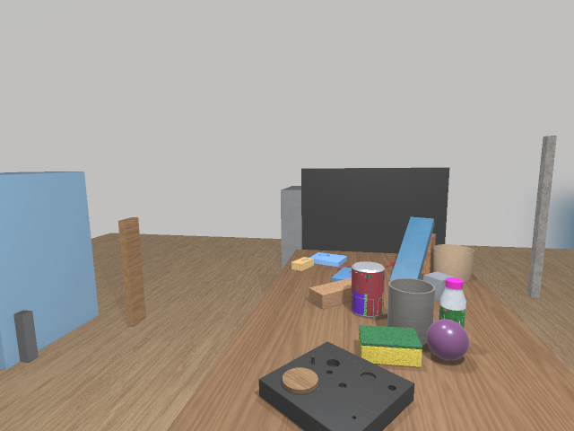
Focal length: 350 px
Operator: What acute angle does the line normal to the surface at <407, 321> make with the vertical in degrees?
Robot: 90
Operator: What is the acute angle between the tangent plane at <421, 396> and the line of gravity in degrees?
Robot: 90
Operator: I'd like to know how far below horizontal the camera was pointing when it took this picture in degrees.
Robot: 9
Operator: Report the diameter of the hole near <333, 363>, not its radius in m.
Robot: 0.02
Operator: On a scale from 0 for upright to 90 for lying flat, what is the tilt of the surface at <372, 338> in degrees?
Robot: 90
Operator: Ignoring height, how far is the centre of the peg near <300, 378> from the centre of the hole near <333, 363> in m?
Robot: 0.07
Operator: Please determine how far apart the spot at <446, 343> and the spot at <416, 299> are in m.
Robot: 0.09
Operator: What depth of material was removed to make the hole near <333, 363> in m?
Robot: 0.01
